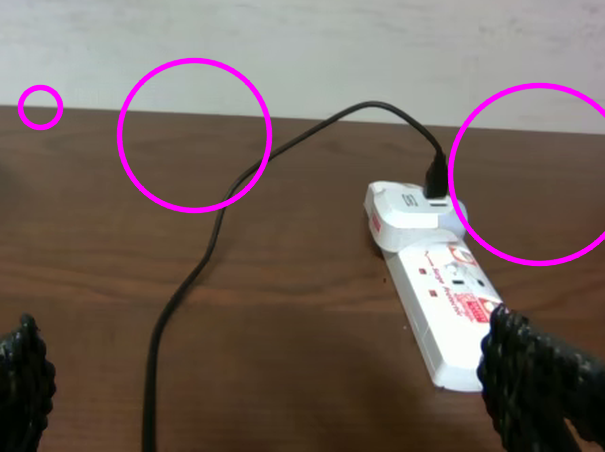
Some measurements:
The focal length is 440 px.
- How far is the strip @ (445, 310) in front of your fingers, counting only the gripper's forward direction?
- Approximately 6.2 inches
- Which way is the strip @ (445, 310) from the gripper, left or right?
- Right
